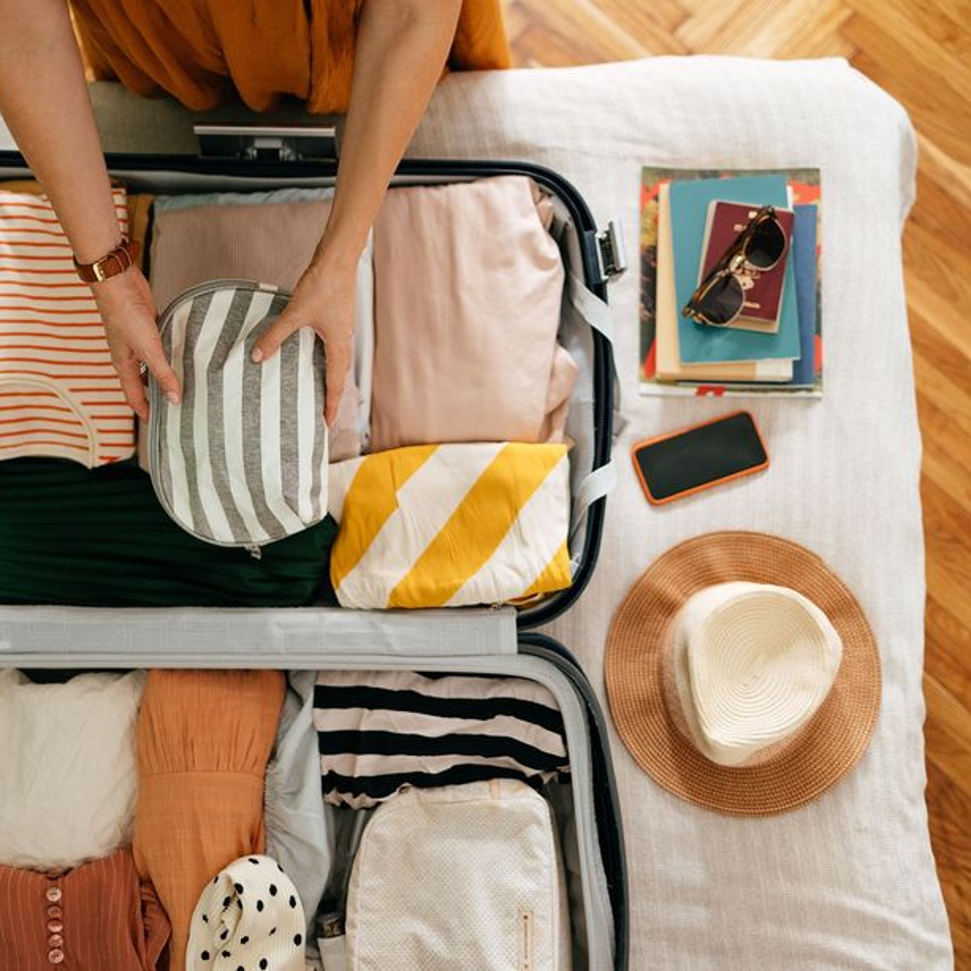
[request] What would you say the width of the straw sun hat is in cm?
[reply] That'd be about 29.8cm.
[request] How much length does the gray striped packing cube at (x=238, y=420) have in cm?
[reply] It comes to about 25.2cm.
[request] How wide is the pink folded garment at (x=466, y=319), so I know how far to open the claw in cm?
[reply] 18.7cm wide.
[request] For my lab report, what is the width of the gray striped packing cube at (x=238, y=420) in cm?
[reply] Around 16.3cm across.
